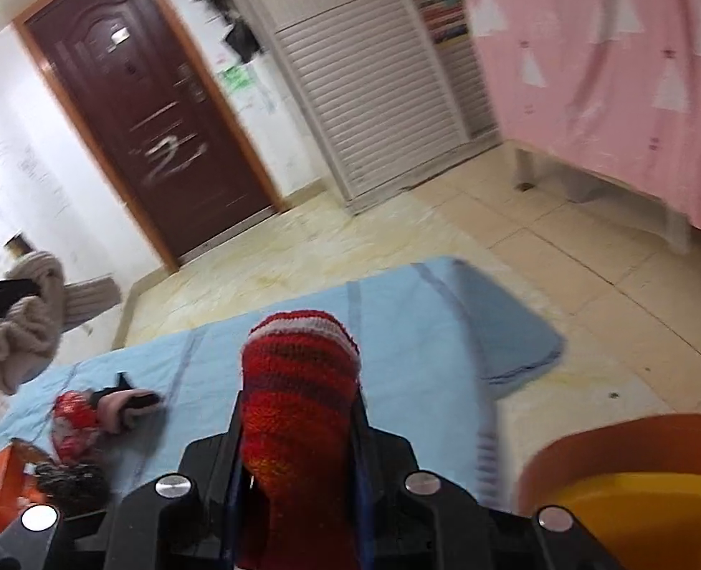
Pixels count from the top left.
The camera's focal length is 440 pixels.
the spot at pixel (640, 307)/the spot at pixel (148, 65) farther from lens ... the spot at pixel (148, 65)
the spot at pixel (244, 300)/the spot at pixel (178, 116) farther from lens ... the spot at pixel (178, 116)
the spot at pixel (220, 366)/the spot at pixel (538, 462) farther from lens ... the spot at pixel (538, 462)
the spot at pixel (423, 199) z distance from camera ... 2.15 meters
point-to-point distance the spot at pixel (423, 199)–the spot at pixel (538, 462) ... 1.77 meters
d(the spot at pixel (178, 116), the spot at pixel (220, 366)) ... 2.48 meters
